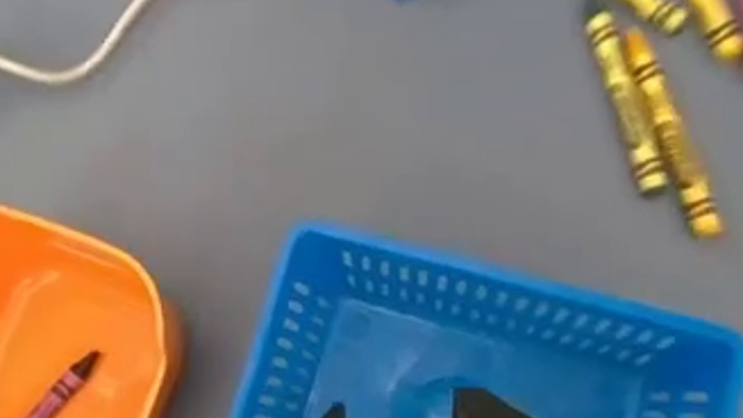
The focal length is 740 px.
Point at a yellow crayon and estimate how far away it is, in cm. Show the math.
Location: (696, 194)
Opposite edges: (632, 28), (711, 236)
Apparent size = √((711 - 632)² + (236 - 28)²) = 222 px
True size ≈ 9.3 cm
Depth = focal length · true size / apparent size = 740 · 9.3 / 222 = 31.0 cm
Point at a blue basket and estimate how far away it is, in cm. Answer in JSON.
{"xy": [398, 323], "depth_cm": 29.9}
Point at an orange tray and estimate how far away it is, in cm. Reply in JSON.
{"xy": [19, 296], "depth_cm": 31.9}
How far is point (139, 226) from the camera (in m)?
0.325
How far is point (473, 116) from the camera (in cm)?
31.2
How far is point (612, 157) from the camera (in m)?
0.300
